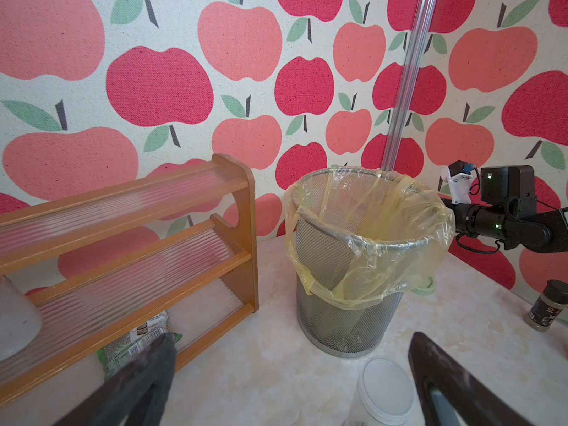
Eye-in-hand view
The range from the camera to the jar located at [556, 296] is 18 inches.
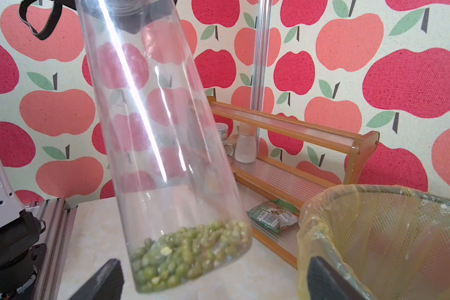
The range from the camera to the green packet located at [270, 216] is 25 inches.
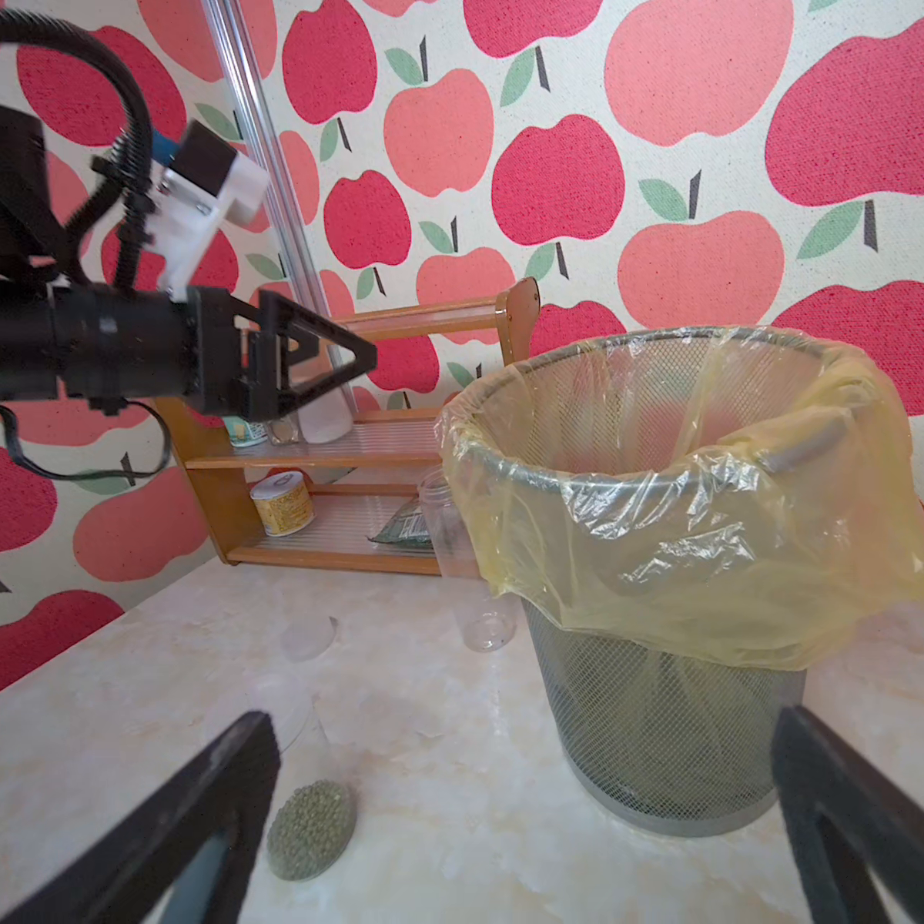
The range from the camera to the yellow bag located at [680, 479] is 9 inches.
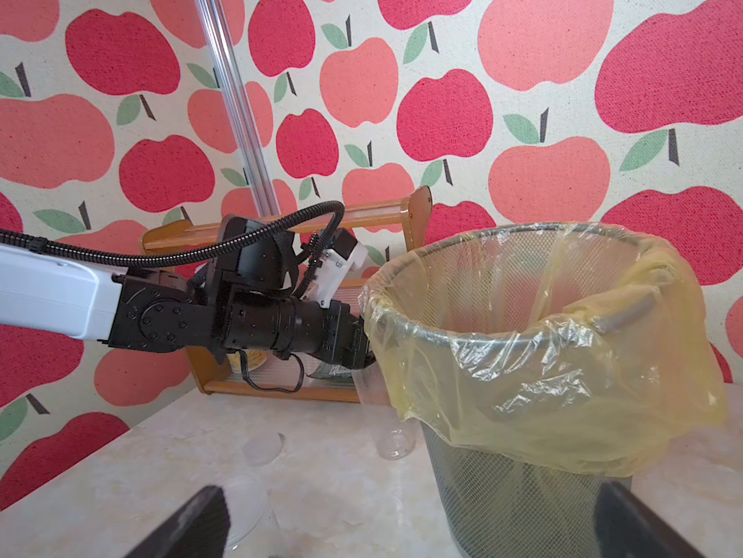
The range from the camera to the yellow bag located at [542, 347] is 9 inches.
